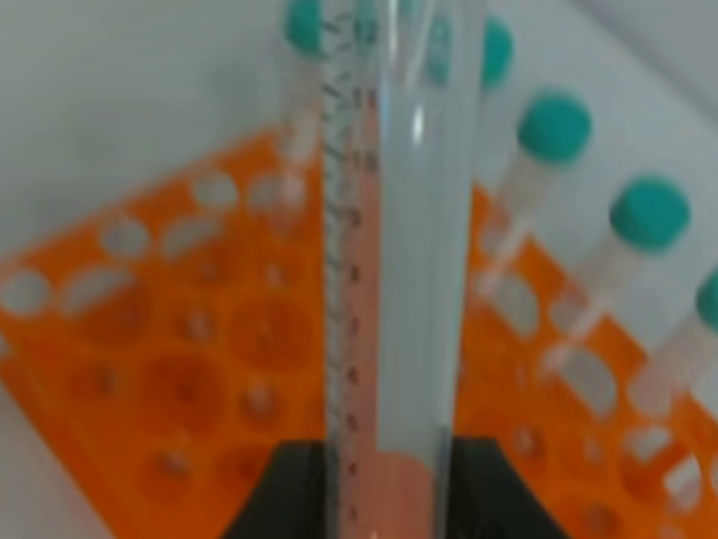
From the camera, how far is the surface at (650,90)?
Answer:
about 46.1 centimetres
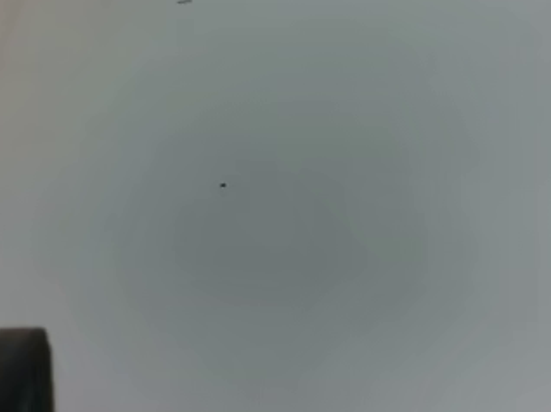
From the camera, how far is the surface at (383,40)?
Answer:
about 51.1 centimetres
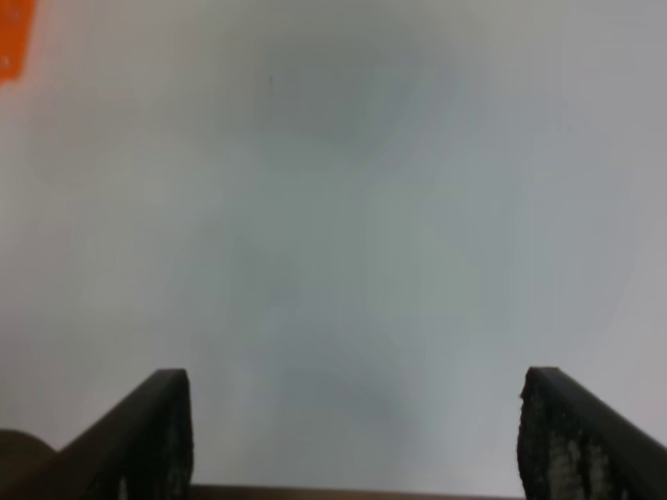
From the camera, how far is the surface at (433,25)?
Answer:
about 39.2 centimetres
